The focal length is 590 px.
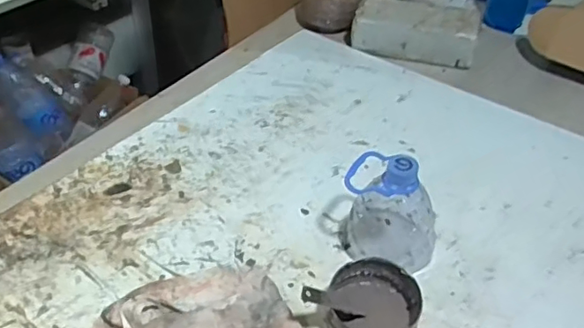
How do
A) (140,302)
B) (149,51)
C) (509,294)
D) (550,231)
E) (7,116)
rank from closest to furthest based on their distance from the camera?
(140,302)
(509,294)
(550,231)
(7,116)
(149,51)

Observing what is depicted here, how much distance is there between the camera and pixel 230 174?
77.3 centimetres

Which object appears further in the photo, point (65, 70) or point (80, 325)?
point (65, 70)

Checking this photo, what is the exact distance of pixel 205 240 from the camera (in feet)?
2.23

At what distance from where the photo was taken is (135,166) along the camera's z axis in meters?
0.78

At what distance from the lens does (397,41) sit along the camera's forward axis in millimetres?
1020

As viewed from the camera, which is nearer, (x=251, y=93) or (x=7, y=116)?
(x=251, y=93)

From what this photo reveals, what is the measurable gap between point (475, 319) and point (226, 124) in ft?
1.43

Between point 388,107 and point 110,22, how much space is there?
1324mm

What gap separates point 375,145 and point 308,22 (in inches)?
15.61

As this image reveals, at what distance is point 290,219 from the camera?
71.2 centimetres

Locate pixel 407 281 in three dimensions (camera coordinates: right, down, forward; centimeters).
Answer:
(11.7, 12.0, 59.9)

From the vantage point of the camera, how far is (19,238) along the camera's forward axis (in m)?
0.67

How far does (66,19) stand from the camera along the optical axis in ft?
5.69

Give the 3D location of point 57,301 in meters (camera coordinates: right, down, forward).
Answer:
(-0.238, 0.140, 0.602)

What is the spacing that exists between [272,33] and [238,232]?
20.28 inches

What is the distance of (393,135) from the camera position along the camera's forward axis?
0.85 metres

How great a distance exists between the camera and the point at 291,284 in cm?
63.6

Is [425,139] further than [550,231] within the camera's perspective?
Yes

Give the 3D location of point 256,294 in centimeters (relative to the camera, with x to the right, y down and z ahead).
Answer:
(-3.6, 13.1, 59.1)

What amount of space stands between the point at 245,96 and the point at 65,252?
38.1 centimetres

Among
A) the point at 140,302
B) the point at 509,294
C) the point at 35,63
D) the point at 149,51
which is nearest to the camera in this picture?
the point at 140,302

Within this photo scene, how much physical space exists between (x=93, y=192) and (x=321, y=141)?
31.4 centimetres
